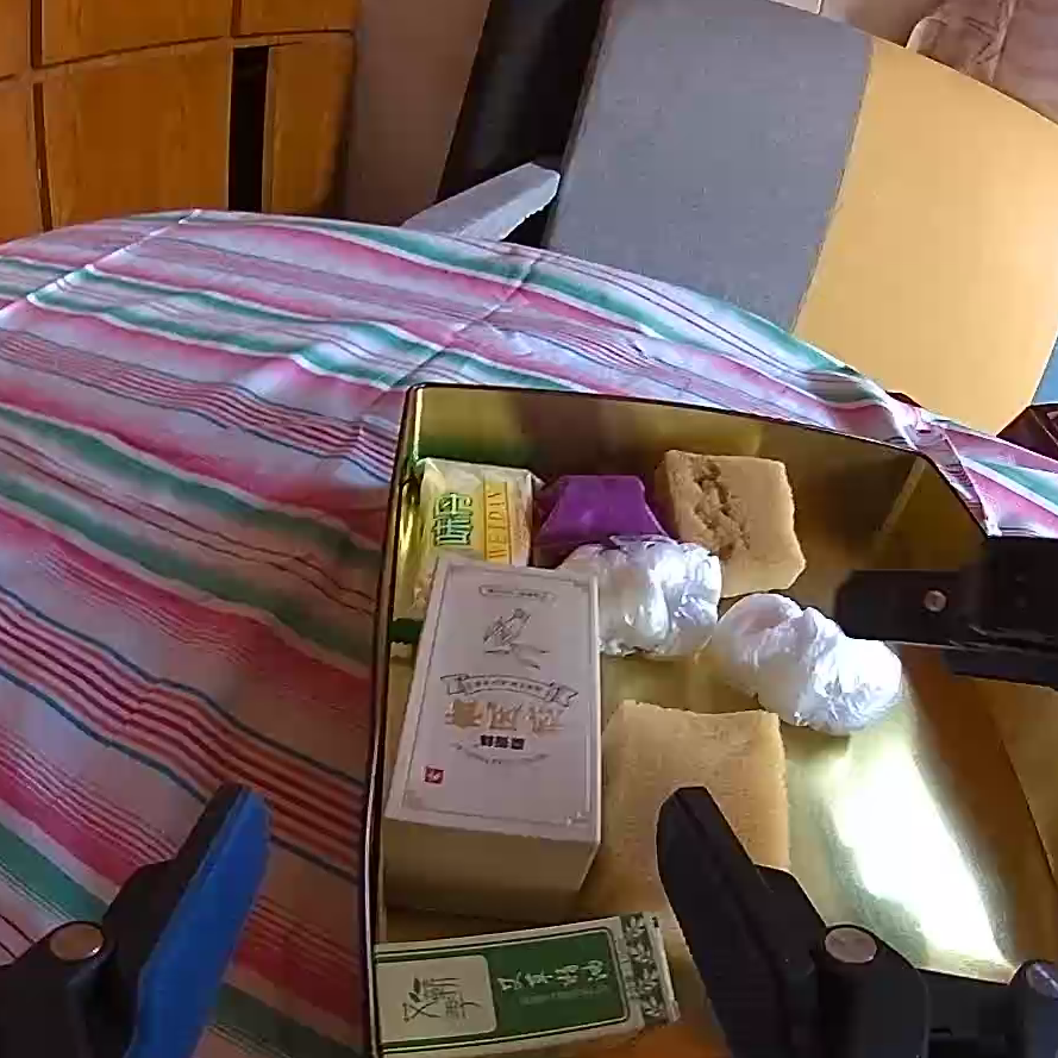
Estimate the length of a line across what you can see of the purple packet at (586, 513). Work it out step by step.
Physical size ≈ 4.5 cm
Edges: (539, 525), (646, 499)
Size in the image = sqrt((646 - 539)^2 + (525 - 499)^2) = 110 px
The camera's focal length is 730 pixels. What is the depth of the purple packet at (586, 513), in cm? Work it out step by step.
Depth = focal length * physical size / size in the image = 730 * 4.5 / 110 = 29.9 cm
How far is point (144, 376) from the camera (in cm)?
38.8
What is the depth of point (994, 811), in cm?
23.6
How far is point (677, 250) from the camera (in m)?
0.897
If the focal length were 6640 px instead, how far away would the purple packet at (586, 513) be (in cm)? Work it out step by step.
Depth = focal length * physical size / size in the image = 6640 * 4.5 / 110 = 271.6 cm
